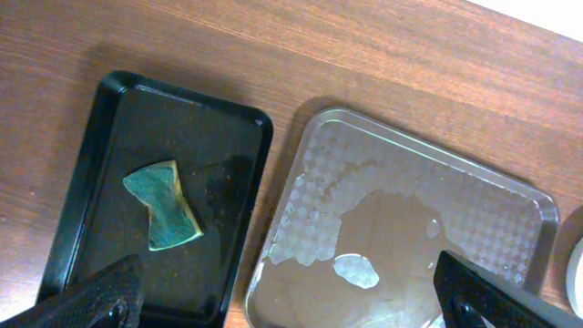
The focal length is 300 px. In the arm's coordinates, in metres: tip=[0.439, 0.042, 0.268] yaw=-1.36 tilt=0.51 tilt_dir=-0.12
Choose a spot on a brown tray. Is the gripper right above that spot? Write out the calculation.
Brown tray: pixel (291, 305)
Going straight down, the gripper lands at: (251, 197)
Gap right in the image ≈ 0.054 m
Gap up in the image ≈ -0.139 m
Image right, in the arm's axes = (cos(yaw), sin(yaw)) = (cos(-1.36), sin(-1.36)) = (0.209, -0.978)
Image up, in the arm's axes = (-sin(yaw), cos(yaw)) = (0.978, 0.209)
Move = gap right × image right + gap up × image up = 0.054 × (0.209, -0.978) + (-0.139) × (0.978, 0.209) = (-0.125, -0.082) m
Goal = tip + move = (0.439, 0.042) + (-0.125, -0.082) = (0.314, -0.040) m
Length of the move = √((-0.125)² + (-0.082)²) = 0.149 m
Lined up (within 0.02 m)? 0.149 ≥ 0.02, so no
